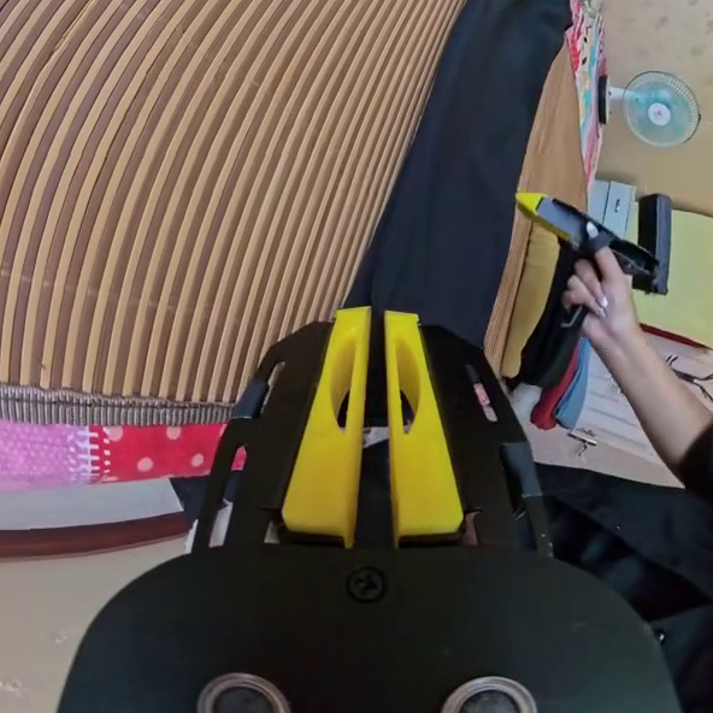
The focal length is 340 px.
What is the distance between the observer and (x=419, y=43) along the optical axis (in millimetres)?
182

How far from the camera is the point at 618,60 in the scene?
35.01 inches

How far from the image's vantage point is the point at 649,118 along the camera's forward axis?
0.877m

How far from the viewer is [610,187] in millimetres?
1870

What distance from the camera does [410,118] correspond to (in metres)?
0.212

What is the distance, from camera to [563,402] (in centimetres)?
78.3

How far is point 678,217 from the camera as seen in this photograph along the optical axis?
1.669m

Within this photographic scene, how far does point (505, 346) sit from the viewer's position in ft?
2.064
